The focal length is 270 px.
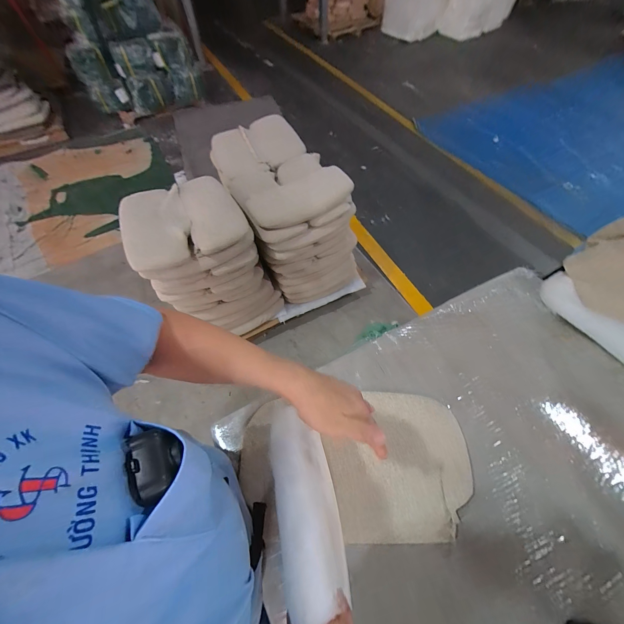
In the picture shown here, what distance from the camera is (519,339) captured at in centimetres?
69.9

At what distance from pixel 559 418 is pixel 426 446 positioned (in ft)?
1.022

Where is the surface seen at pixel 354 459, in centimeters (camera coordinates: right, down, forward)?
(8.9, 30.7, 57.2)

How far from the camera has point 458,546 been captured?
1.606 ft

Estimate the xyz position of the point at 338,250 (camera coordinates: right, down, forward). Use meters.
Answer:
(0.134, -0.310, 1.387)

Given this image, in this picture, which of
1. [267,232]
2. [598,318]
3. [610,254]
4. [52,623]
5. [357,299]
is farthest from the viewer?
[357,299]

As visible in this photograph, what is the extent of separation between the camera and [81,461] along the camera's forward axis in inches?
7.05

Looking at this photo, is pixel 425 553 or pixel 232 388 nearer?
pixel 425 553

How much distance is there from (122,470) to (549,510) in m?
0.716

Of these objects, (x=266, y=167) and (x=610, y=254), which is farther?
(x=266, y=167)

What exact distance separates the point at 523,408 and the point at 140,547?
73.3 centimetres

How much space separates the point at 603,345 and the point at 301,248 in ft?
3.343

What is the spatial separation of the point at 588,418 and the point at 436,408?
0.336 meters

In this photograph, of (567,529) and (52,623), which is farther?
(567,529)

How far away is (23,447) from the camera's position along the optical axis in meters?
0.160

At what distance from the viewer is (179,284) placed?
1.076 metres

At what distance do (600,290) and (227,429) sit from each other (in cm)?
90.5

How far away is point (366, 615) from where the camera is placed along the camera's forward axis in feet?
1.494

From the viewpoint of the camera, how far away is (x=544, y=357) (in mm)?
672

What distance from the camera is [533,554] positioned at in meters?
0.486

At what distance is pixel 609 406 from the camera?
0.615m

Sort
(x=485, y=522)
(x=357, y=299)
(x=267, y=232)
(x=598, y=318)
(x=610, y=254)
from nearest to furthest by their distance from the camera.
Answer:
(x=485, y=522)
(x=610, y=254)
(x=598, y=318)
(x=267, y=232)
(x=357, y=299)

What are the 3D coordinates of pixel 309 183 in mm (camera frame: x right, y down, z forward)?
(-11, -554, 1186)
